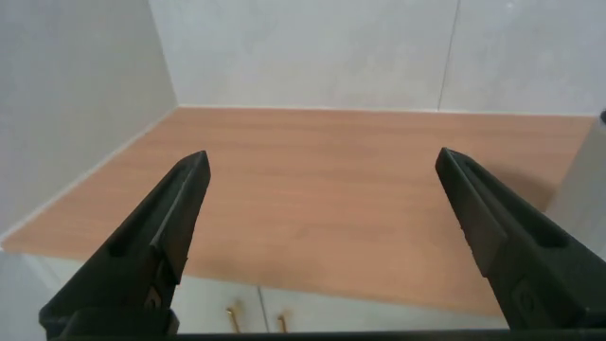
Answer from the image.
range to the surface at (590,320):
60 millimeters
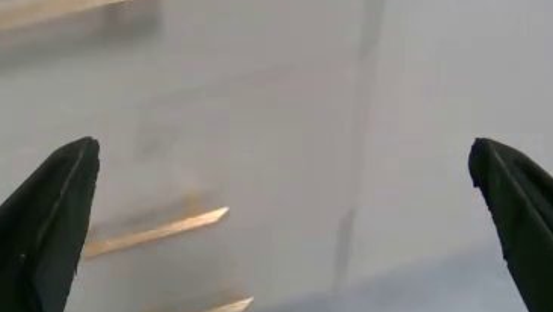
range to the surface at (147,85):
362 millimeters
